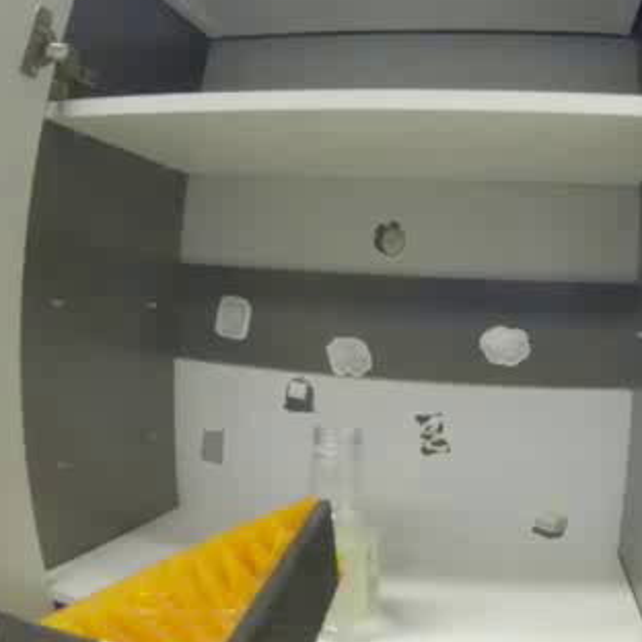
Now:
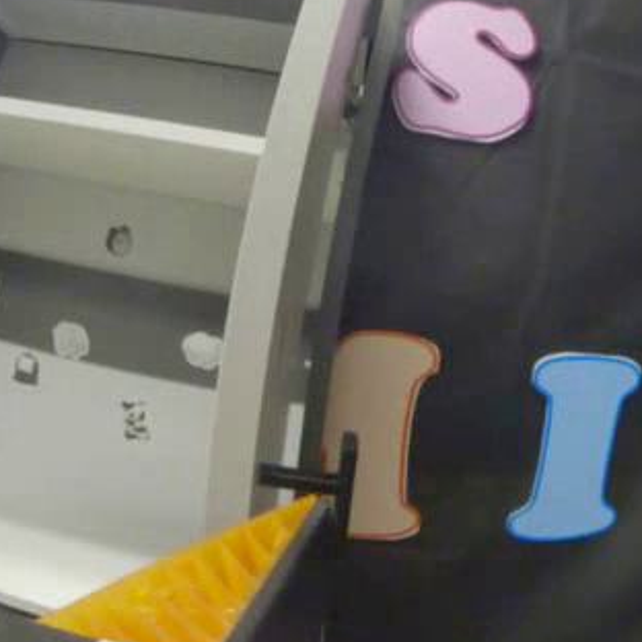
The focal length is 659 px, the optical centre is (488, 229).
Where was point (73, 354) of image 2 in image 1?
[353, 372]
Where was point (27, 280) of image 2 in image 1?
[286, 298]
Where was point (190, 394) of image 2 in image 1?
[494, 395]
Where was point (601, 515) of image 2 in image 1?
out of view
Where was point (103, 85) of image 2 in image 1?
[336, 73]
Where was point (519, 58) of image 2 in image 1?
out of view
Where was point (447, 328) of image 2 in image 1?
out of view
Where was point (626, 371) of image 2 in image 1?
out of view
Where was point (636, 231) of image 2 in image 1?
out of view
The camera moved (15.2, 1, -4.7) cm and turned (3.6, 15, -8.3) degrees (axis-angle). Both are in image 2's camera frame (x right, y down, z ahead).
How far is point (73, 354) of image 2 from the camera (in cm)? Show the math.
In image 1: (353, 372)
Lens distortion: too large to triangulate
Depth ~ 67.2 cm
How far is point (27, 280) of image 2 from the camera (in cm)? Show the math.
In image 1: (286, 298)
Lens distortion: too large to triangulate
Depth ~ 65.7 cm
